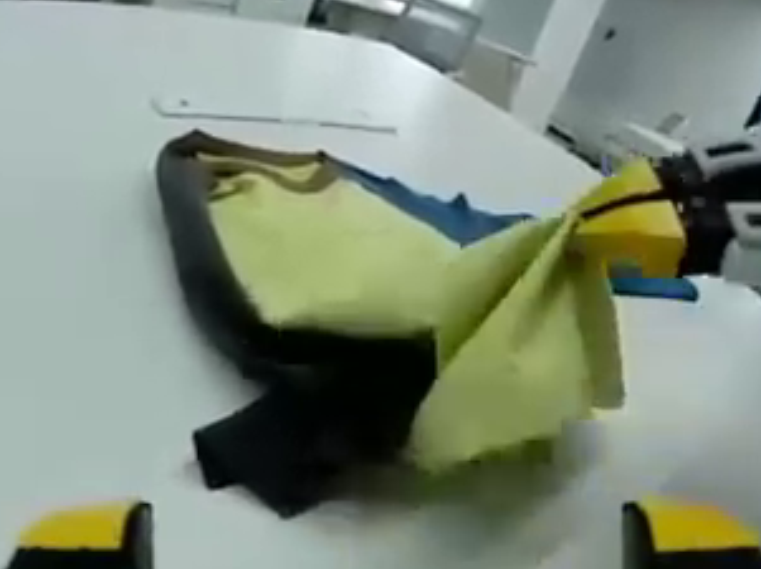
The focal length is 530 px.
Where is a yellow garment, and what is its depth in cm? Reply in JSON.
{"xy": [519, 317], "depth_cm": 19.4}
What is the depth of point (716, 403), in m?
0.373
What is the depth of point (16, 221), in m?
0.265
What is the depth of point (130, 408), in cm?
20.2
